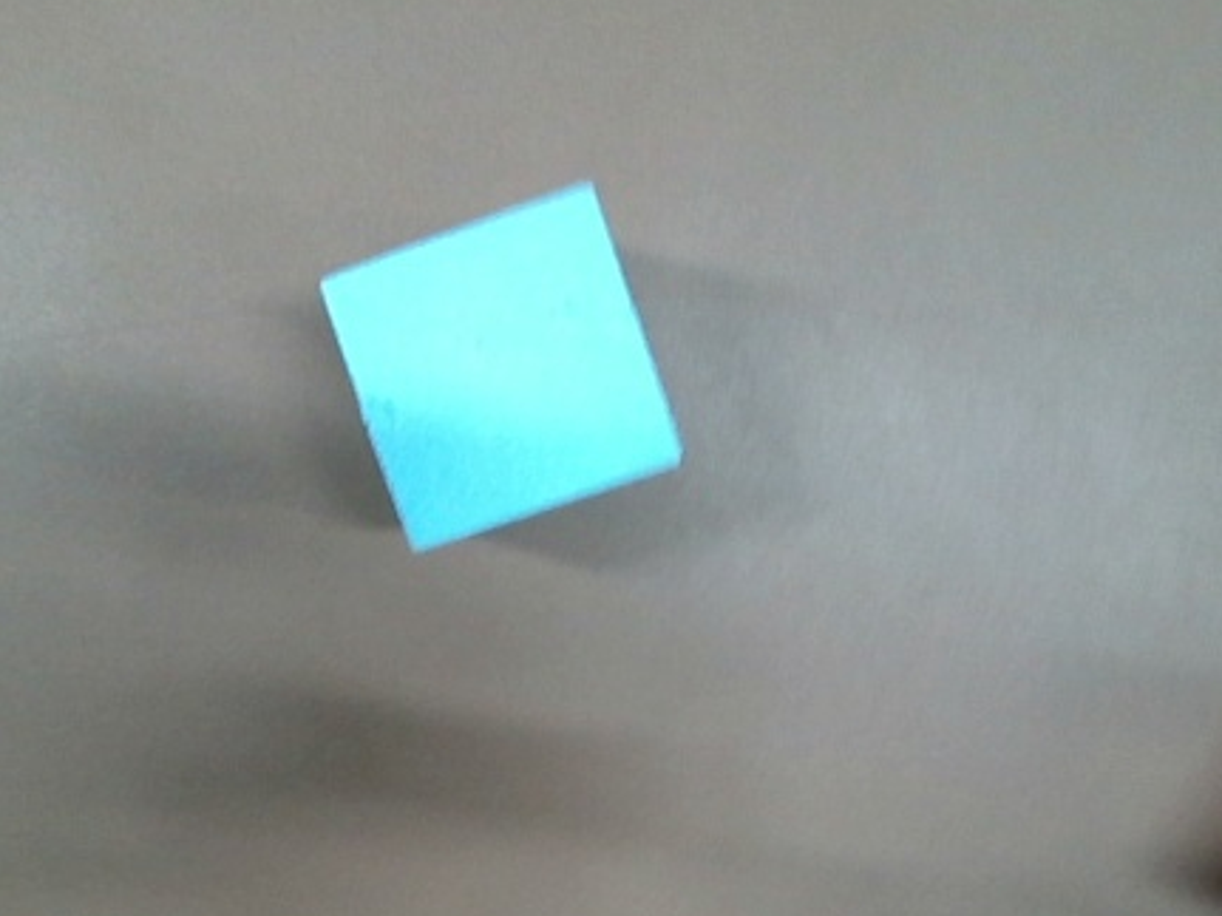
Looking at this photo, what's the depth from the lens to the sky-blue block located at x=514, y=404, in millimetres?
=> Roughly 224 millimetres.
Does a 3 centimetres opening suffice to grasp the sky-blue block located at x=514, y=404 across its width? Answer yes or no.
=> no
